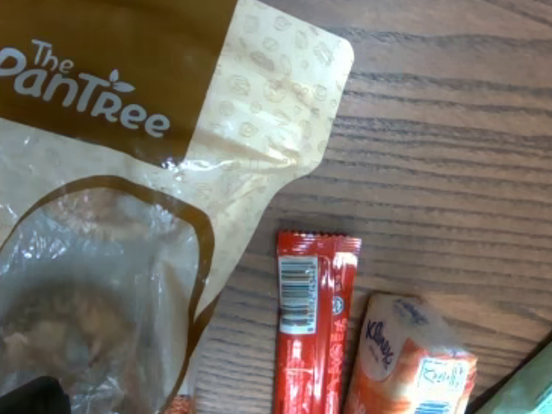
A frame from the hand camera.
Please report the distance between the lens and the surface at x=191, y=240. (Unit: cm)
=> 18.1 cm
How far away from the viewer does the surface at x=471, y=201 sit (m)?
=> 0.208 m
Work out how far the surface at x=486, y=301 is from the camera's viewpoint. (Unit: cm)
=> 22.0 cm
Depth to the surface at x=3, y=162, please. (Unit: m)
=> 0.155 m
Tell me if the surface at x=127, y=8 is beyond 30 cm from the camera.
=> no
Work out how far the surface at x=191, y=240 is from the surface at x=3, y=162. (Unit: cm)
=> 6.3 cm
